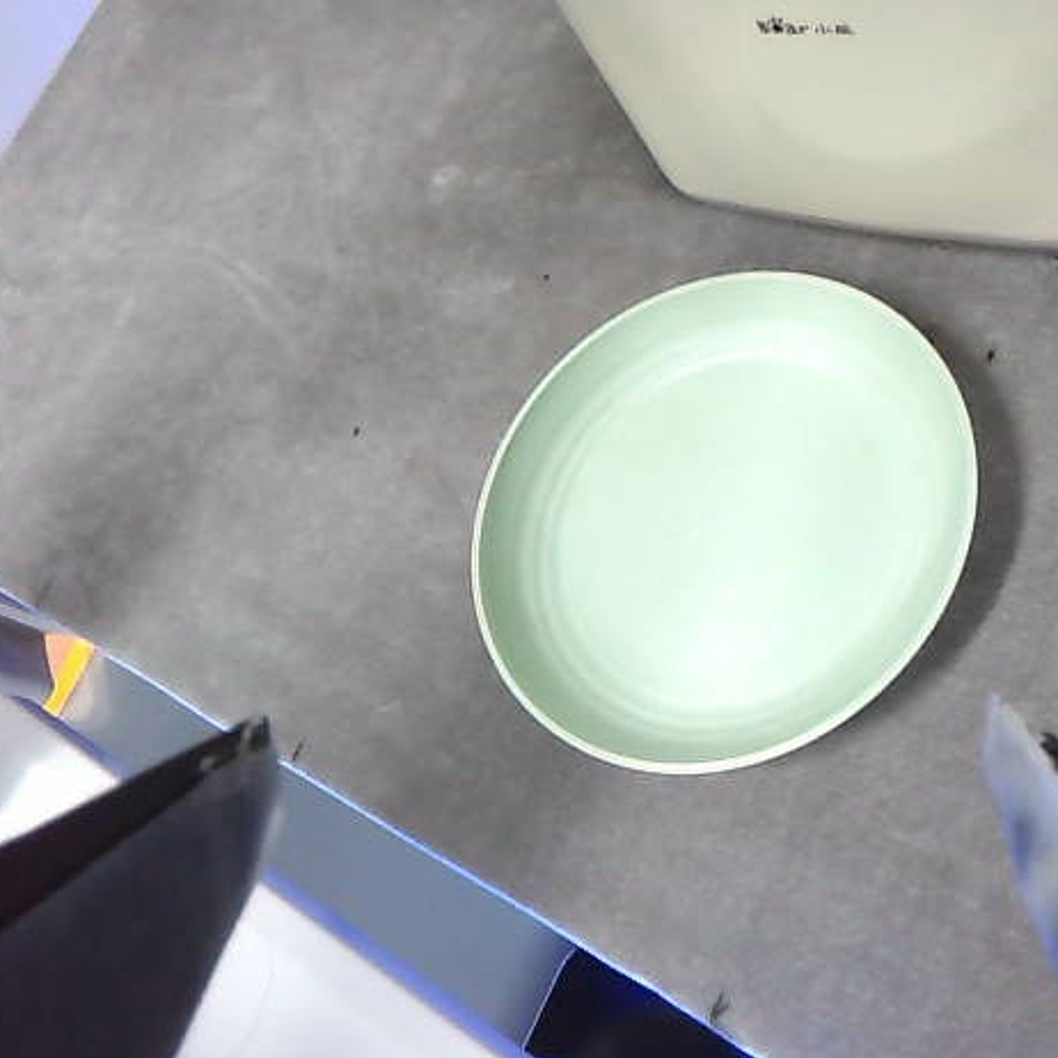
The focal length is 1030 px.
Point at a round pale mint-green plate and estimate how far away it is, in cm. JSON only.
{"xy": [557, 422], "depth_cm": 42.8}
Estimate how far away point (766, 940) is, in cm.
33.9
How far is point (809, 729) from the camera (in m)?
0.33
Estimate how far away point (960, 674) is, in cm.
34.3
